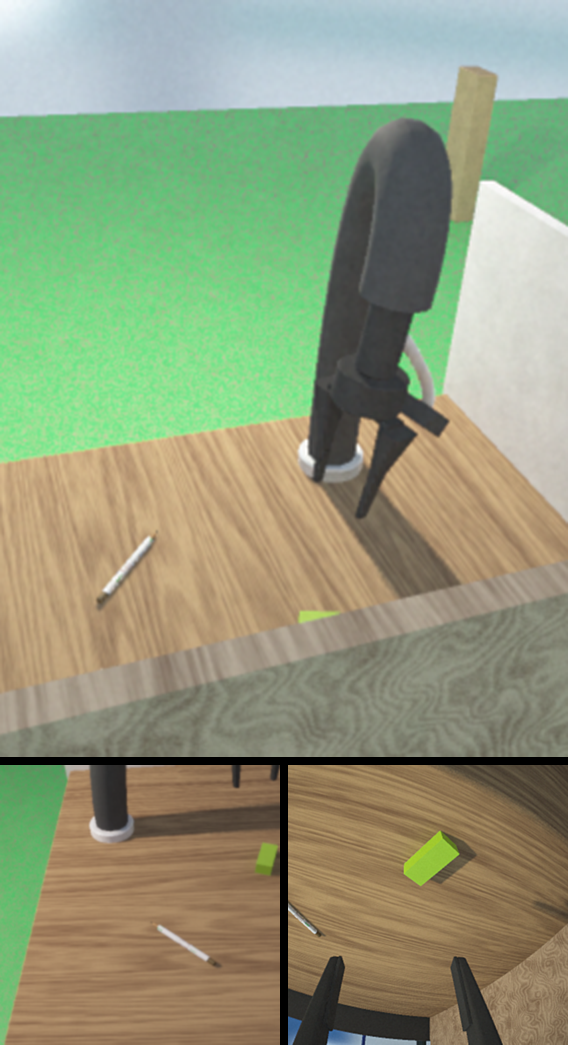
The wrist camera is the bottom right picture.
How far are the tips of the gripper jaws from the block? Tell me briefly.
Answer: The separation between the fingertips and the block measures 143 mm.
Is the pen beyond where the jaws end up after a 80 mm advance along their pointing direction?
Answer: Yes
Do you need to move left to be aligned with the pen?
Answer: Yes
